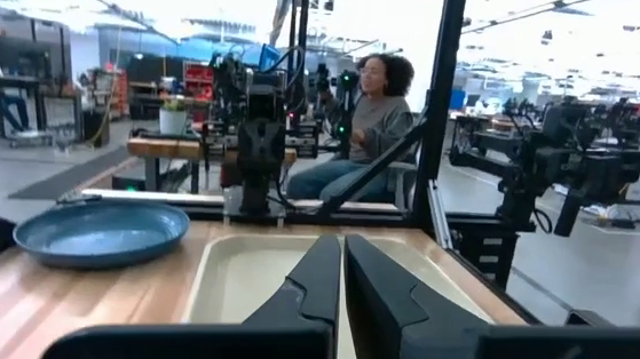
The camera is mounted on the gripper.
what is distance of the table at pixel (96, 286) to the camera
(A) 0.47 meters
(B) 0.81 meters
-> (A) 0.47 meters
camera to the surface at (626, 53) distance pls
(A) 2.09 meters
(B) 0.98 meters
(C) 4.48 meters
(D) 0.46 meters
-> (C) 4.48 meters
distance camera the surface at (419, 23)
(A) 2.79 meters
(B) 1.68 meters
(C) 4.64 meters
(D) 1.01 meters
-> (C) 4.64 meters
How far into the scene is the surface at (357, 118), counting from the camera?
(A) 1.01 meters
(B) 2.06 meters
-> (B) 2.06 meters
Of the surface at (170, 24) and the surface at (561, 272), which sits deeper in the scene?
(A) the surface at (561, 272)
(B) the surface at (170, 24)
-> (B) the surface at (170, 24)
